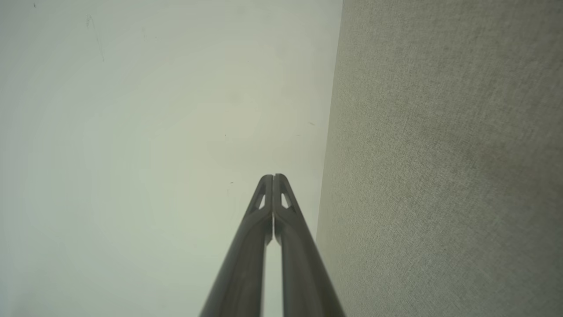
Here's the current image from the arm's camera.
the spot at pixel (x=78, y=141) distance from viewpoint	38.7 centimeters.
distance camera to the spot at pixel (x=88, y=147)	39.4 centimeters.
